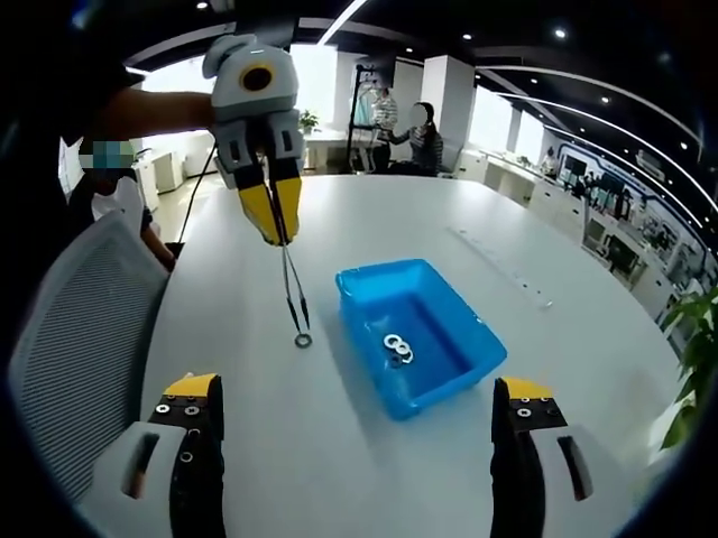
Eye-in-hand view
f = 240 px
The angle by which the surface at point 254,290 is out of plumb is 90 degrees.
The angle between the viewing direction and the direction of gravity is 54 degrees.
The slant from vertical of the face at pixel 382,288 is 9 degrees.
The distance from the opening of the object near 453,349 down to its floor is 2.0in.
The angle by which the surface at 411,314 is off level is 2 degrees.
